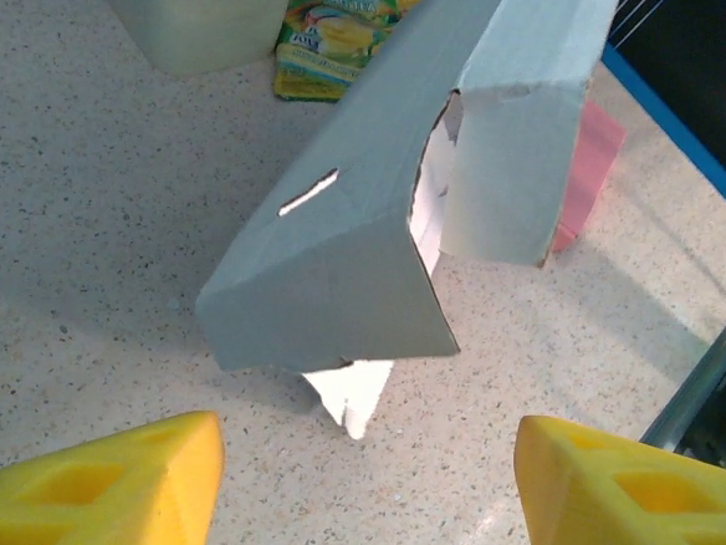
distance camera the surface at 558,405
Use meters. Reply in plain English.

From the viewpoint of this photo, the surface at 558,405 is 0.391 meters away.

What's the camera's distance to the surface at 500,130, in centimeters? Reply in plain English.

From where the picture was taken, the surface at 500,130 is about 10.0 centimeters away.

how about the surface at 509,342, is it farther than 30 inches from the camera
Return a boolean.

False

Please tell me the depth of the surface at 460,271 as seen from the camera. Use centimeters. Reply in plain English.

Along the camera's viewing axis, the surface at 460,271 is 41.3 centimeters out.

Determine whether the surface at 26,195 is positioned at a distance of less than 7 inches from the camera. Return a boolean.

False

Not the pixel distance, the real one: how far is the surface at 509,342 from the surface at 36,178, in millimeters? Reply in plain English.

The distance separating the surface at 509,342 and the surface at 36,178 is roughly 369 millimeters.

